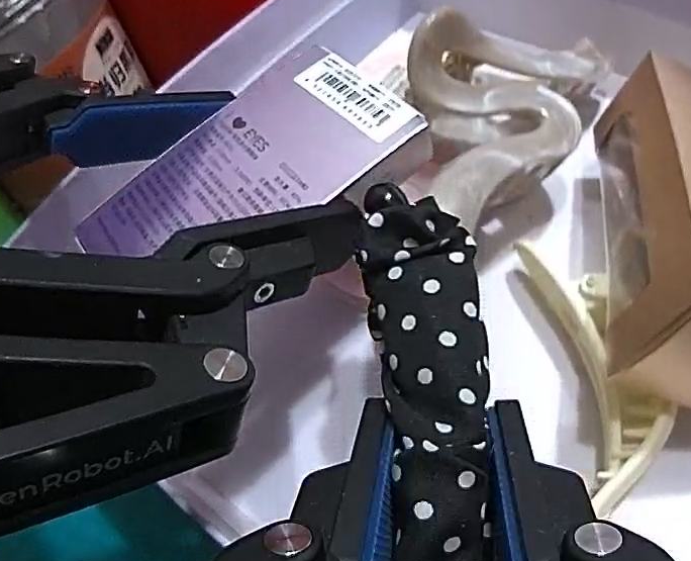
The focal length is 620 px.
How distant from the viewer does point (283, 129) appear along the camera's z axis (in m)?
0.162

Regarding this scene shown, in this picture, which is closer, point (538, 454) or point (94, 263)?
point (94, 263)

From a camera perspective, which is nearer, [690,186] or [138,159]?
[690,186]

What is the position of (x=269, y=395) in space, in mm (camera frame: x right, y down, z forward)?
(-24, 36, 191)

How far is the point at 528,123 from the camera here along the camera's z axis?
176 mm

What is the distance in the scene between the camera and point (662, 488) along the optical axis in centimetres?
14.6

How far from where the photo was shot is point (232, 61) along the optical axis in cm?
21.6

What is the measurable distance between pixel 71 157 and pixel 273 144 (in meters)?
0.054

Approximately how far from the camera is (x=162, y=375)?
8.8 cm

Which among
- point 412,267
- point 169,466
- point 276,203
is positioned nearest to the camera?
point 169,466

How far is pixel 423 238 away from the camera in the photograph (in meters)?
0.124

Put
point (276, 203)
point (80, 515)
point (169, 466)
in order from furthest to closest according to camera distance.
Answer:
point (80, 515)
point (276, 203)
point (169, 466)

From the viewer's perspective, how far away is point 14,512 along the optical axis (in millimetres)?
74

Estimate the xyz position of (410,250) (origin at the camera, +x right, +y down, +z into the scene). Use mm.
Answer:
(13, -6, 125)

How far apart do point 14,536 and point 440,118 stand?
0.665 ft

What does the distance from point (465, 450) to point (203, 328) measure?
0.163 feet

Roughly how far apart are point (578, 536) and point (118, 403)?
2.55 inches

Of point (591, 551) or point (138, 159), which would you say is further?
point (138, 159)

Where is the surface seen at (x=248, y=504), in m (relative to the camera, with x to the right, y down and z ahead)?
(-0.030, 0.066, 0.174)

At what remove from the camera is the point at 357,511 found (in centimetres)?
8.5

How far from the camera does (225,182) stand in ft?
0.519

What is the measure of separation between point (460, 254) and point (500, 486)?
0.050 meters

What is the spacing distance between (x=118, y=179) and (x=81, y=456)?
0.474 feet
